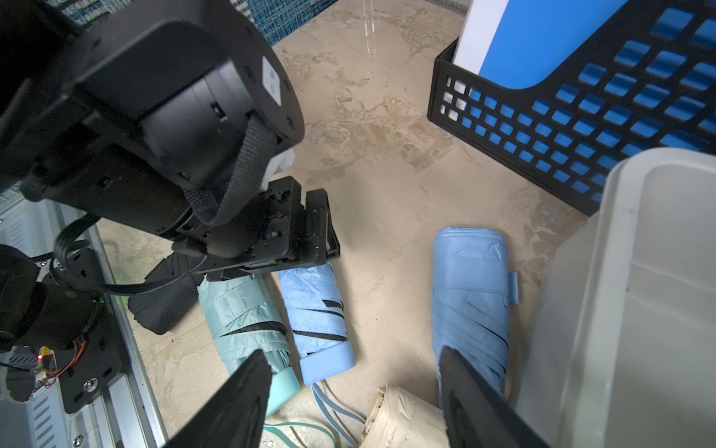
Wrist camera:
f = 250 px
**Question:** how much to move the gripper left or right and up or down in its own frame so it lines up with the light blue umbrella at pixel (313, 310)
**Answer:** Move the gripper 0.043 metres left and 0.104 metres down.

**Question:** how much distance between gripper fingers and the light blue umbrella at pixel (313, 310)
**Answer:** That's about 0.174 metres.

